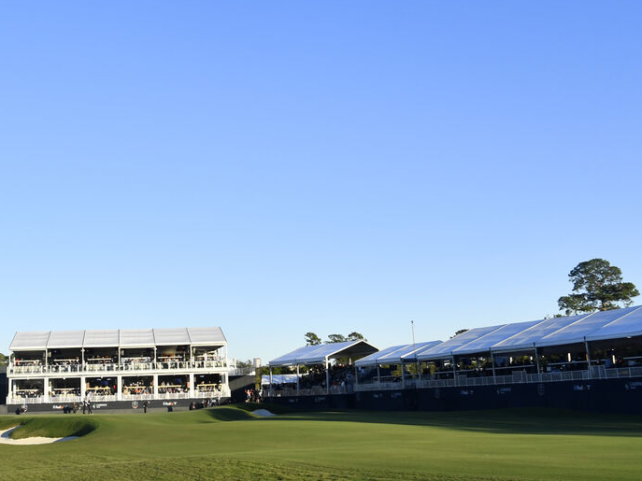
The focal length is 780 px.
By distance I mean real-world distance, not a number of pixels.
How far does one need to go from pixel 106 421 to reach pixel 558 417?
1049 inches

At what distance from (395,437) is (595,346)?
35369 millimetres

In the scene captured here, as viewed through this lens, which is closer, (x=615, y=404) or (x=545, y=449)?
(x=545, y=449)

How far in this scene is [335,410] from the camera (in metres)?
70.4

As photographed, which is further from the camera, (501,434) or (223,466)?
(501,434)

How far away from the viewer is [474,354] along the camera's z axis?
6741 centimetres

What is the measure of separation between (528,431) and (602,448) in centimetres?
1251

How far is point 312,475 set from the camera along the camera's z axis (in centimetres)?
1922

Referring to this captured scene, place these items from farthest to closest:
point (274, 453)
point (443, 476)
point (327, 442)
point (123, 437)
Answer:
1. point (123, 437)
2. point (327, 442)
3. point (274, 453)
4. point (443, 476)

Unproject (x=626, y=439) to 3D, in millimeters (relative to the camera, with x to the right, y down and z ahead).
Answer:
(10167, 6695, 27407)

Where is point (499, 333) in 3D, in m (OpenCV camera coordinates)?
(14.70, 7.81, 66.88)

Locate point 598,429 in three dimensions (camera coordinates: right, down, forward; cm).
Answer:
(1233, 848, 3646)

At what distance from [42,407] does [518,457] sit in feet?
210

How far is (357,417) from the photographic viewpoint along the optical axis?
48917mm

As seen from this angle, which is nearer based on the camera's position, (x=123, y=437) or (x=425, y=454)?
(x=425, y=454)

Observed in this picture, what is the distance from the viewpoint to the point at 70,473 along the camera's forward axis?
24.0 meters

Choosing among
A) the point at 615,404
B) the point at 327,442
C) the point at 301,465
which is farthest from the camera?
the point at 615,404

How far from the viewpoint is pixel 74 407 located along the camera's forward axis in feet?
234

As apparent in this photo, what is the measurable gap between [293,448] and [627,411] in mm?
30326

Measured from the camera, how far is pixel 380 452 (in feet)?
79.0

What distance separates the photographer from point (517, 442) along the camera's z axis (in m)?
27.8

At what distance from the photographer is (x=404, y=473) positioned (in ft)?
60.3

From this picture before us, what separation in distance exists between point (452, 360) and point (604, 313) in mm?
12186
